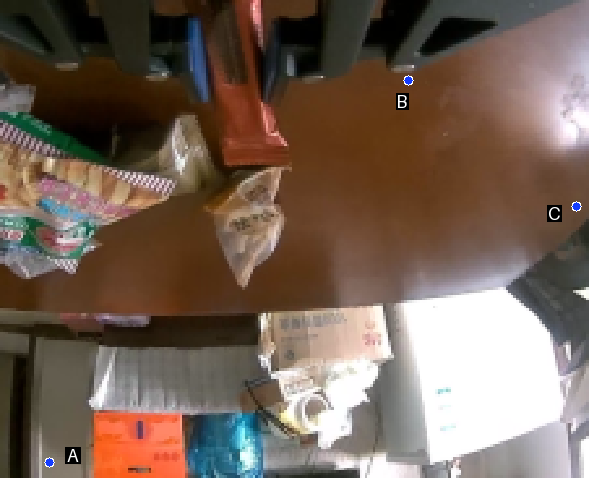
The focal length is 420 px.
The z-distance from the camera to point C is 427 millimetres.
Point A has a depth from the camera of 1772 millimetres.
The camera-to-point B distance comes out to 230 millimetres.
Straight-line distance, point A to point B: 2504 millimetres.
